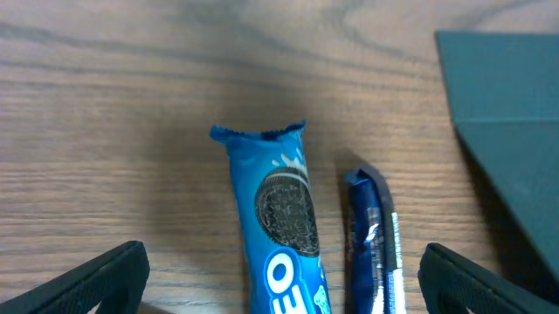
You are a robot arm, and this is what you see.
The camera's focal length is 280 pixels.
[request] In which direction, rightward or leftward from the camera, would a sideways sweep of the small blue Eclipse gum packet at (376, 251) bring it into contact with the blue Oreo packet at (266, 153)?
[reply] leftward
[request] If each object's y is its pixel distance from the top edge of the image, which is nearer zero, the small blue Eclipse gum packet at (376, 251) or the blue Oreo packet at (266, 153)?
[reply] the blue Oreo packet
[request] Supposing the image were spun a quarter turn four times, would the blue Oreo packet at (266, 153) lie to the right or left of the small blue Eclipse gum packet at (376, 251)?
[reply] left
